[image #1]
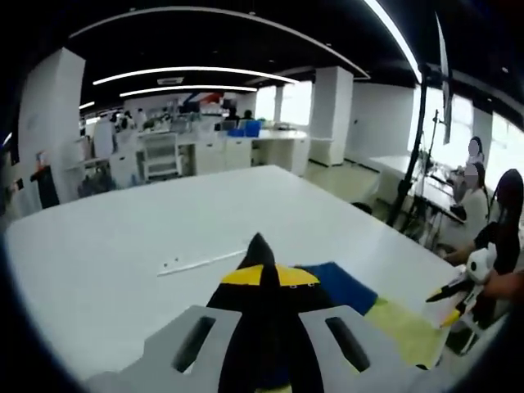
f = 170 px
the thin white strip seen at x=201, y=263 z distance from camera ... 37 centimetres.
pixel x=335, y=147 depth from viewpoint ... 397 centimetres.
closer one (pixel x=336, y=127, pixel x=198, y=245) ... Pixel x=198, y=245.
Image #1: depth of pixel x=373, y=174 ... 387 centimetres.
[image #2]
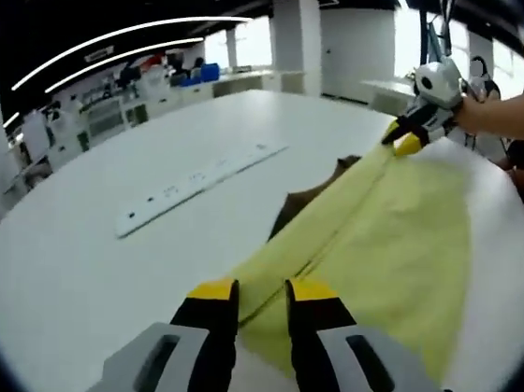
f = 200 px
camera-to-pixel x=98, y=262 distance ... 15 centimetres.
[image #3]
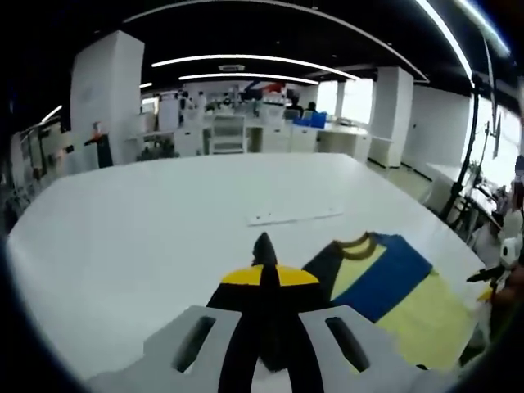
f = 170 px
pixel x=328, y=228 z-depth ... 42 centimetres.
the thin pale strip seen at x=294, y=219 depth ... 45 centimetres.
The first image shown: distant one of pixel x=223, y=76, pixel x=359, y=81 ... Pixel x=223, y=76.
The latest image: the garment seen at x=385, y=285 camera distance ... 25 centimetres.
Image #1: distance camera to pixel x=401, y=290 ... 29 centimetres.
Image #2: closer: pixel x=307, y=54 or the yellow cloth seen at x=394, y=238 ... The yellow cloth seen at x=394, y=238.
